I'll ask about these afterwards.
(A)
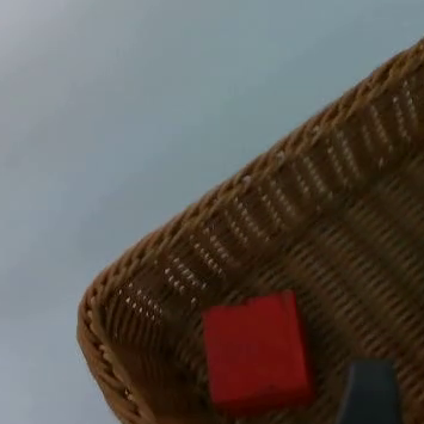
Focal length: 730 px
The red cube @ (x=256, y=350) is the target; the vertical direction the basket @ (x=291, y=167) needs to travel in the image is down.
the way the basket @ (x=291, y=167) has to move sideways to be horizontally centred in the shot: left.
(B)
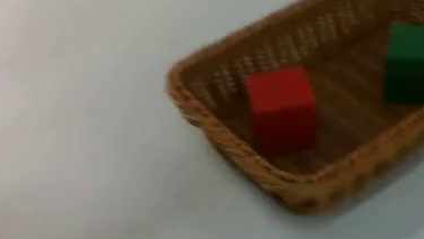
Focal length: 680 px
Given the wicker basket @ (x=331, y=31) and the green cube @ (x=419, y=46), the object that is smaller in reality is the green cube.
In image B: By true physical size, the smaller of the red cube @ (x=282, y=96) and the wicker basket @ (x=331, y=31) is the red cube.
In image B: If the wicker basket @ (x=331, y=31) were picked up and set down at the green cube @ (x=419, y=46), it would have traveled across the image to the right.
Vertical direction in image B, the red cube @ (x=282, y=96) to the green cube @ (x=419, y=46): up.
